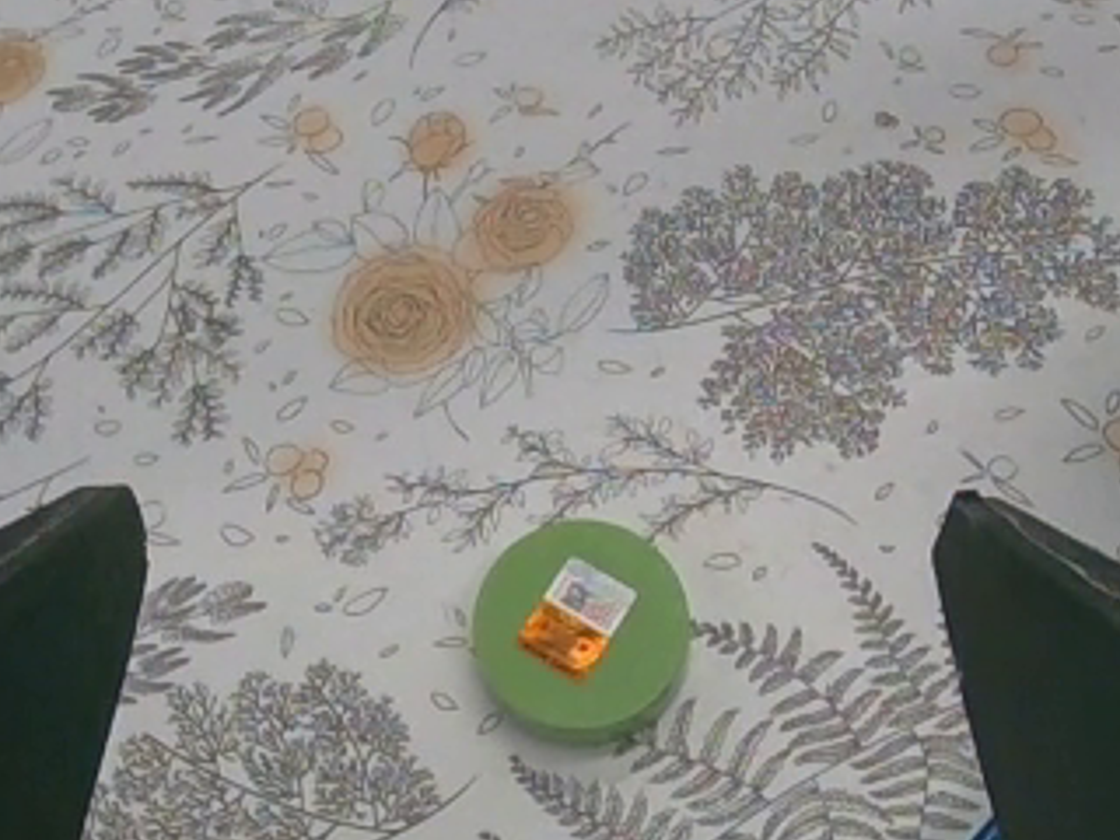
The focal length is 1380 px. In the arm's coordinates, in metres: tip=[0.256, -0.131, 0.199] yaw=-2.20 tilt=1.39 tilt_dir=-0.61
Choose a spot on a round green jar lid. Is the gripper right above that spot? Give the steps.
Round green jar lid: pixel (593, 708)
Going straight down, the gripper lands at: (596, 834)
Error right in the image ≈ 0.000 m
Error up in the image ≈ 0.024 m
Image right, in the arm's axes = (cos(yaw), sin(yaw)) = (cos(-2.20), sin(-2.20)) = (-0.589, -0.808)
Image up, in the arm's axes = (-sin(yaw), cos(yaw)) = (0.808, -0.589)
Move = error right × image right + error up × image up = 0.000 × (-0.589, -0.808) + 0.024 × (0.808, -0.589) = (0.019, -0.014) m
Target = tip + move = (0.256, -0.131) + (0.019, -0.014) = (0.275, -0.145) m
Distance to move = √(0.019² + (-0.014)²) = 0.024 m
Lined up (within 0.02 m)? 0.024 ≥ 0.02, so no
